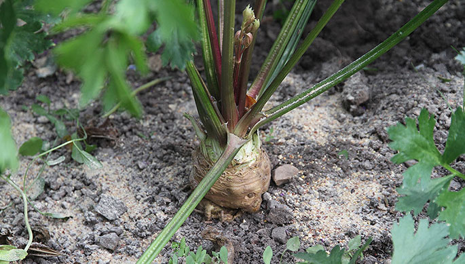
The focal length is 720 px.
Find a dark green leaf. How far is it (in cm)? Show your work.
Position in the image: (420, 193)
Opposite edges: (396, 207), (452, 176)
Apparent span = sqrt((452 - 396)^2 + (207 - 176)^2) = 64 px
Physical span ≈ 6.2 cm
Distance = focal length * physical span / apparent span = 720 * 6.2 / 64 = 69.8 cm
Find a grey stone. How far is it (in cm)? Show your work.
Position in the image: (110, 207)
Opposite edges: (97, 204), (125, 211)
Apparent span = sqrt((125 - 97)^2 + (211 - 204)^2) = 29 px
Physical span ≈ 3.6 cm
Distance = focal length * physical span / apparent span = 720 * 3.6 / 29 = 89.4 cm
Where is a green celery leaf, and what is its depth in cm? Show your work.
Position in the image: (119, 79)
Opposite edges: (109, 41), (132, 114)
Apparent span = sqrt((132 - 109)^2 + (114 - 41)^2) = 77 px
Physical span ≈ 5.8 cm
Distance = focal length * physical span / apparent span = 720 * 5.8 / 77 = 54.2 cm
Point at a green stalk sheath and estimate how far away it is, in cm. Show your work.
Position in the image: (206, 104)
Opposite edges: (188, 62), (222, 142)
Apparent span = sqrt((222 - 188)^2 + (142 - 62)^2) = 87 px
Physical span ≈ 9.8 cm
Distance = focal length * physical span / apparent span = 720 * 9.8 / 87 = 81.1 cm
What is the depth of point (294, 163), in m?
0.923
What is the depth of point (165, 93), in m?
1.082
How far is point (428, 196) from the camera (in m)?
0.693
